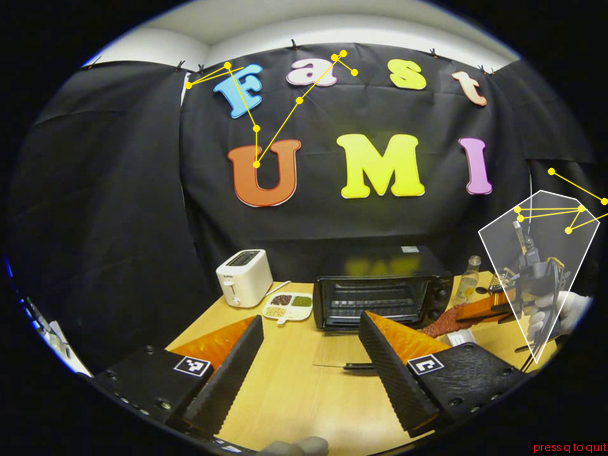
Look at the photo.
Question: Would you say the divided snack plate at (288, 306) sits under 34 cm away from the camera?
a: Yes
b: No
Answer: b

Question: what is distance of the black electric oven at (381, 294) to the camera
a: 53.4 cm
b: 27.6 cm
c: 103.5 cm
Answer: a

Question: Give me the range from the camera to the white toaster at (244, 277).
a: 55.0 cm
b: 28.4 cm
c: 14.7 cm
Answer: a

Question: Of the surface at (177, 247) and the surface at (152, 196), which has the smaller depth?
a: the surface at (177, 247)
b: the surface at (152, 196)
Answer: b

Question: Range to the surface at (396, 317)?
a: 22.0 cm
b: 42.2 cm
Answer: b

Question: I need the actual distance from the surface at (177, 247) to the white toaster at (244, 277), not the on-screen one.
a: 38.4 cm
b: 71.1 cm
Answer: a

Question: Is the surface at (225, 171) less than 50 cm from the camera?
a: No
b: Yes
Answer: a

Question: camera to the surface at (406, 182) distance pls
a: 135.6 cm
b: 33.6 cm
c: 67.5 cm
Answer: c

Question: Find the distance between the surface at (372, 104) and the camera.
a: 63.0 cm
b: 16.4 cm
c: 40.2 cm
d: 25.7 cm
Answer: a

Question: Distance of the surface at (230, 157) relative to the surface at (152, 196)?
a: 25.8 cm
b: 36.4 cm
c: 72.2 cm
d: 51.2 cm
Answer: b

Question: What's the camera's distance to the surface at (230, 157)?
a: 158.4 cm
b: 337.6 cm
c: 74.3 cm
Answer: c

